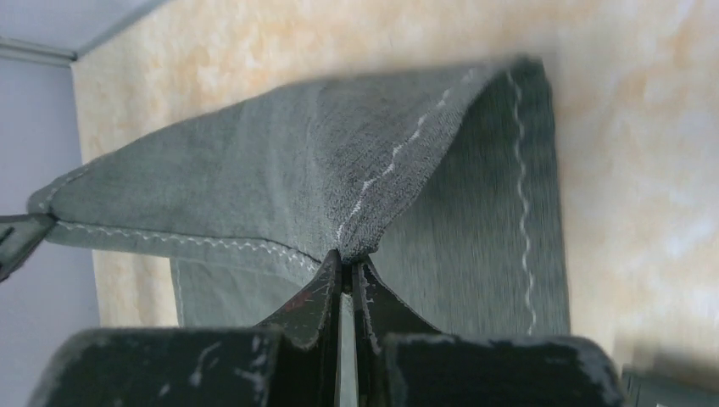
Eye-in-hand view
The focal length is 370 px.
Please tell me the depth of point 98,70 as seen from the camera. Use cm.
61.8
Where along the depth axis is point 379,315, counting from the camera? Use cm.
8.2
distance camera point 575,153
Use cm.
20.3
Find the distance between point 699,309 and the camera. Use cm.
17.8
